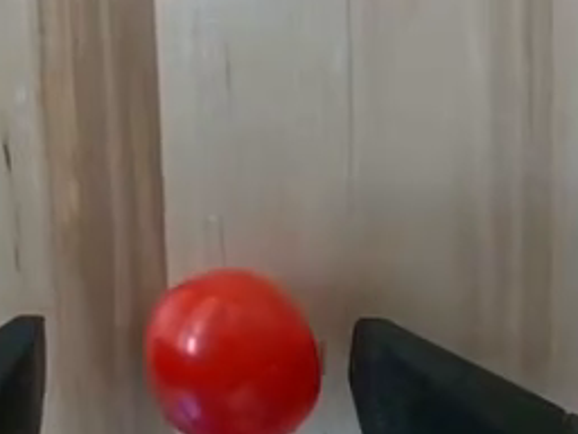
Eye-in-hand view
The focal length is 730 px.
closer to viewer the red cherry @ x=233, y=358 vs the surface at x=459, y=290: The red cherry @ x=233, y=358
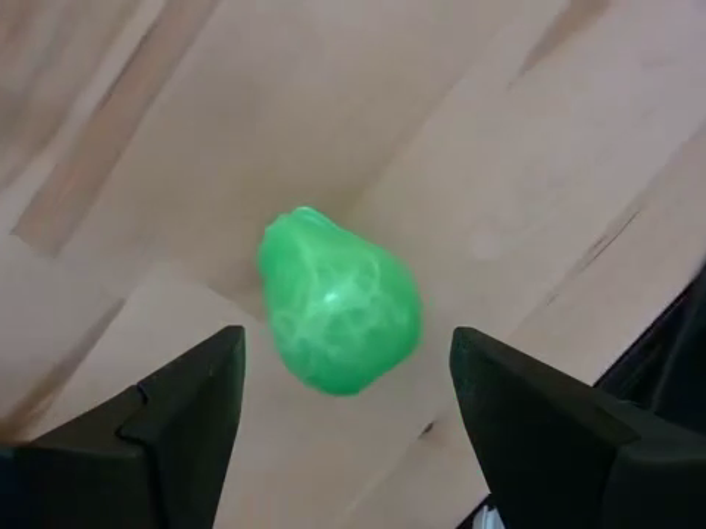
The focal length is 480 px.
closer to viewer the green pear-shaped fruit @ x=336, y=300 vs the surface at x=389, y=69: The green pear-shaped fruit @ x=336, y=300
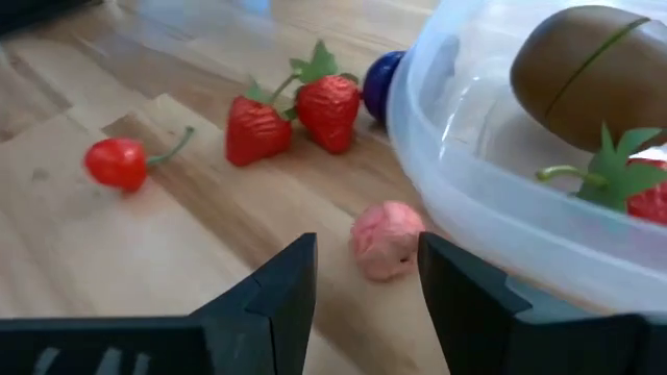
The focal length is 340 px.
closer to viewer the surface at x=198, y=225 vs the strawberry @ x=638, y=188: The strawberry @ x=638, y=188
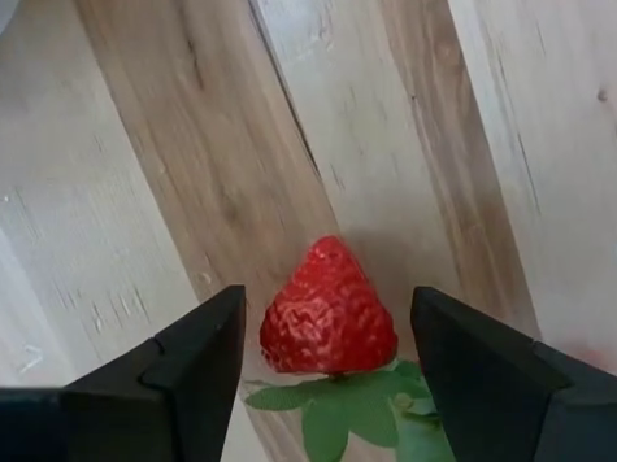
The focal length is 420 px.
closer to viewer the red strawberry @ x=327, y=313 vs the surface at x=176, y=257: The red strawberry @ x=327, y=313
